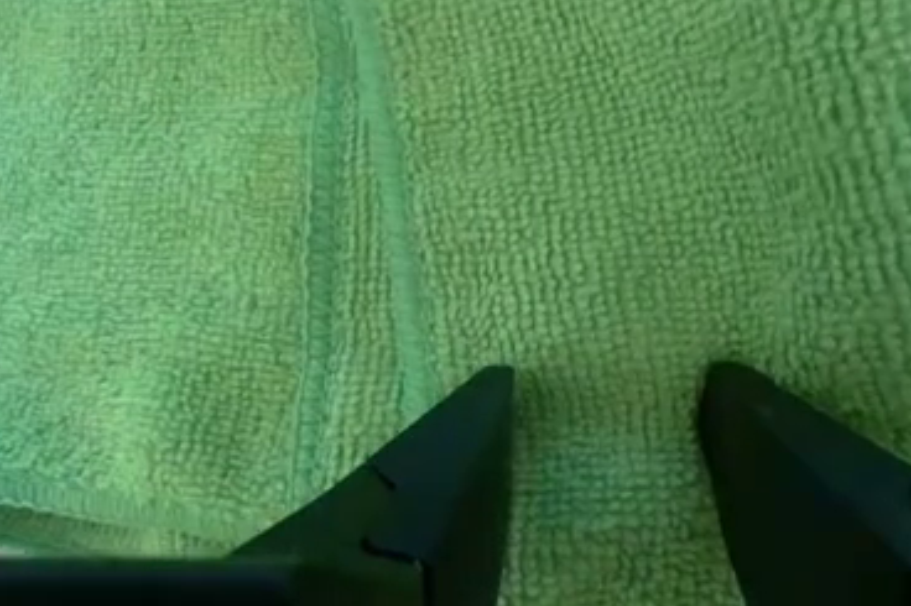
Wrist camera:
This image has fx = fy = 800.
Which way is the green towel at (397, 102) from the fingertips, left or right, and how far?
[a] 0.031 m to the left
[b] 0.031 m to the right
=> a
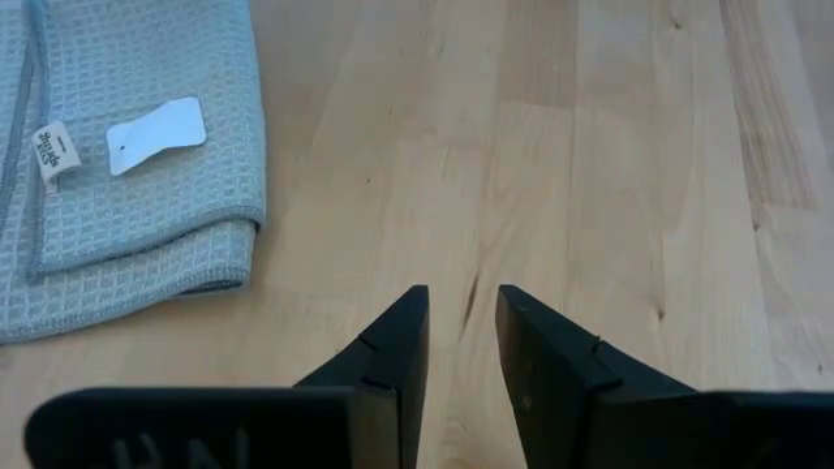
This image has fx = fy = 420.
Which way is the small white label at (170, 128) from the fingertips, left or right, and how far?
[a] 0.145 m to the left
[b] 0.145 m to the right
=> a
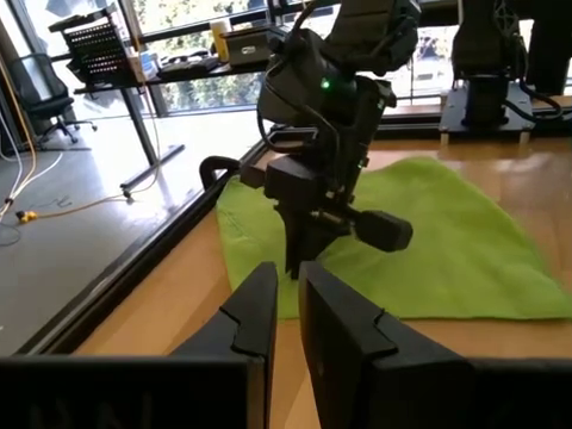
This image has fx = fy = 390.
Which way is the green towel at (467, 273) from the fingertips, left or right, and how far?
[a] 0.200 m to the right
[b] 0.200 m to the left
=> a
